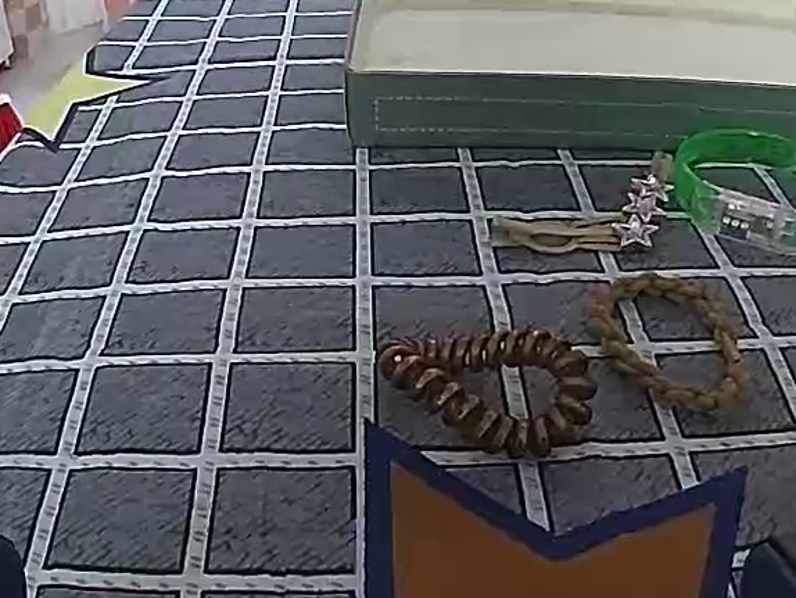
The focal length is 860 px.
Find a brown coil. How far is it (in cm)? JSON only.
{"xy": [426, 369], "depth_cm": 22.8}
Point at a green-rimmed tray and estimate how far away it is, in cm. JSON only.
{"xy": [473, 43], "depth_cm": 44.9}
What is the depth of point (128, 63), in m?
0.46
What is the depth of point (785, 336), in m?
0.26
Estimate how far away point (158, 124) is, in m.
0.39
